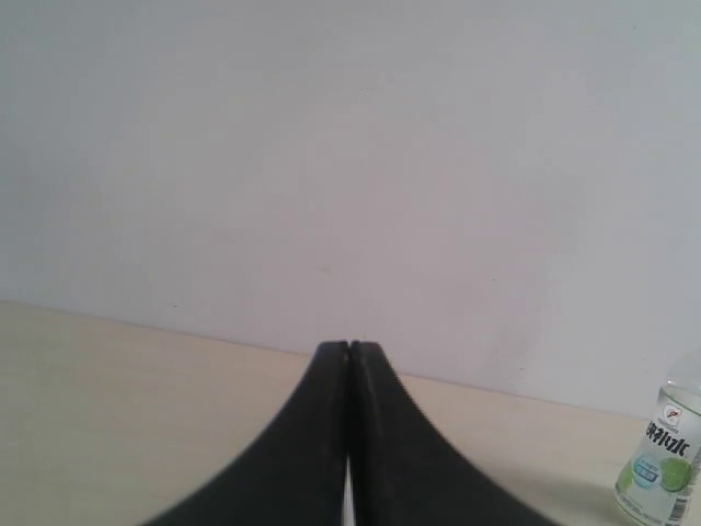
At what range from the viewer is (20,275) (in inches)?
24.27

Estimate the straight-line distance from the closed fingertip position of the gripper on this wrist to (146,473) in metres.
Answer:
0.369

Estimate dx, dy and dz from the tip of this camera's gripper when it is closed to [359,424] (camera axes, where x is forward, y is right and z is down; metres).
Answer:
(-0.030, 0.000, -0.001)

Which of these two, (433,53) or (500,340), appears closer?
(433,53)

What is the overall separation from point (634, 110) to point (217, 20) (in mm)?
441

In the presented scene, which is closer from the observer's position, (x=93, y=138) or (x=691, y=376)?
(x=691, y=376)

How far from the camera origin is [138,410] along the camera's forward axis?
1.612ft

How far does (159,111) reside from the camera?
22.23 inches

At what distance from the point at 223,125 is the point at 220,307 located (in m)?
0.211

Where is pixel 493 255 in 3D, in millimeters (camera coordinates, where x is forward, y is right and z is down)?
(620, 167, 20)

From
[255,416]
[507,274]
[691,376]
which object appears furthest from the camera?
[507,274]

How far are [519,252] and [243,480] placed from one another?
0.590m

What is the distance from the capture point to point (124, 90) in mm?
559

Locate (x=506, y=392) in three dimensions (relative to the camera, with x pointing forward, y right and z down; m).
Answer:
(0.673, 0.197, 0.192)

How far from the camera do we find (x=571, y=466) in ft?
1.825

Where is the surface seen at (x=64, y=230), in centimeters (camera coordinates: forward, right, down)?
(60.2, -31.4, -0.8)

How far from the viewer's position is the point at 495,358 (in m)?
0.659

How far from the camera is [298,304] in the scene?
2.081ft

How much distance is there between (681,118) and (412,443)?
2.069 feet

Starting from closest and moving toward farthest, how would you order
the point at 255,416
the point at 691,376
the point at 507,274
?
the point at 691,376 → the point at 255,416 → the point at 507,274

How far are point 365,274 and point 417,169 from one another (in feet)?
0.443

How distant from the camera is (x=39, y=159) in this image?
1.897 feet

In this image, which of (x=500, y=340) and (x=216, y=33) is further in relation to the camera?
(x=500, y=340)

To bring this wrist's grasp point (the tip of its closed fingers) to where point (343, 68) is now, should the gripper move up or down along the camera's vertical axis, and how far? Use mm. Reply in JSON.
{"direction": "up", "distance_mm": 205}

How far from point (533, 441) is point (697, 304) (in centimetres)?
25.9

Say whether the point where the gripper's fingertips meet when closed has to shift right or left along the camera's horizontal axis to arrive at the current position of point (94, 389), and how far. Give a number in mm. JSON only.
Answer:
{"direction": "left", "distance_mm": 238}

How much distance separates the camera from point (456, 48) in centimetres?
55.1
